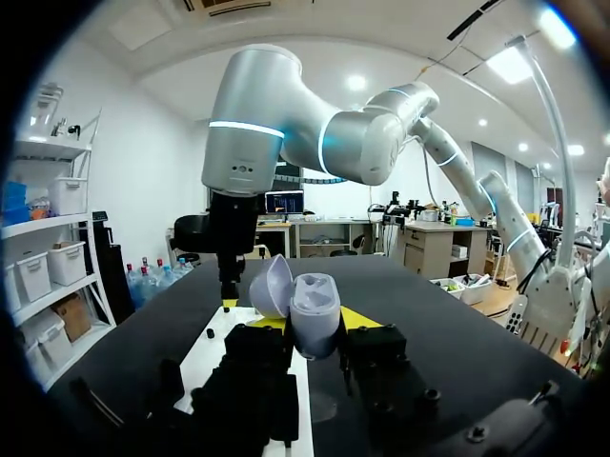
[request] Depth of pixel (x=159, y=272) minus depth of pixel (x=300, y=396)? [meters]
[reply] My estimate is 1.23 m.
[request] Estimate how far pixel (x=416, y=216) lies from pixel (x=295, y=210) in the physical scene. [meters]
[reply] Looks like 1.47 m.
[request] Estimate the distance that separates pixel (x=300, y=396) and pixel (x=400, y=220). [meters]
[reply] ~2.10 m
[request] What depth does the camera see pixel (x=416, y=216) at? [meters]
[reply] I'd say 1.97 m.
